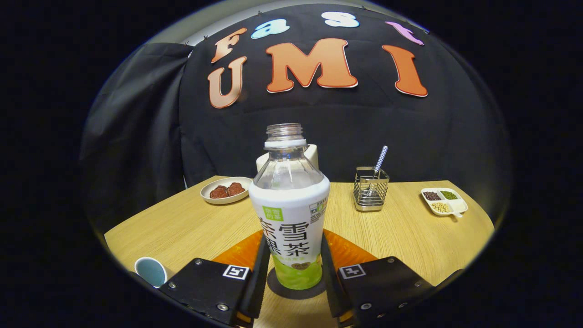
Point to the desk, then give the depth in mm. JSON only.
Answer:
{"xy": [191, 228], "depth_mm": 247}

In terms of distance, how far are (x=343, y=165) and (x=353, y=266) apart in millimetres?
464

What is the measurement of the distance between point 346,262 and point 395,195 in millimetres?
330

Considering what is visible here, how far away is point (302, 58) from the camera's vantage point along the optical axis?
403mm

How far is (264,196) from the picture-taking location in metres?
0.084

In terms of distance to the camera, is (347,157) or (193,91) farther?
(193,91)

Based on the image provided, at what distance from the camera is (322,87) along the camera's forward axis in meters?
0.428

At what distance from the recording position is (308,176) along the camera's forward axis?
91 millimetres

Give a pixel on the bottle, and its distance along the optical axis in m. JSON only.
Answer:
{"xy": [290, 181], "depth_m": 0.087}

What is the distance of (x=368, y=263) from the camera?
66 millimetres

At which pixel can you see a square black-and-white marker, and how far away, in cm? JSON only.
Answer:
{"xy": [236, 272], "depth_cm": 6.2}

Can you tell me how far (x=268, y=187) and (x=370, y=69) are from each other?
0.561 meters

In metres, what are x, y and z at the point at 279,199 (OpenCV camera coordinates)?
(-0.008, 0.019, 0.081)

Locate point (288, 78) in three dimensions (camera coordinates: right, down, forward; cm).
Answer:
(-2.3, -38.4, 45.1)

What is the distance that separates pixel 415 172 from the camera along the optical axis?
0.419 m

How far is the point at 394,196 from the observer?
0.317 meters

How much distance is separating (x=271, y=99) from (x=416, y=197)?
606 millimetres

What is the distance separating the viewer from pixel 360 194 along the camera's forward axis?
29.9cm

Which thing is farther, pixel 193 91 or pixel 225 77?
pixel 193 91

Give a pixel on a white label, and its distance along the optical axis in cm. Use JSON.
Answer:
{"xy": [287, 237], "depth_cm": 9.2}

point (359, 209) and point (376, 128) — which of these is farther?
point (376, 128)
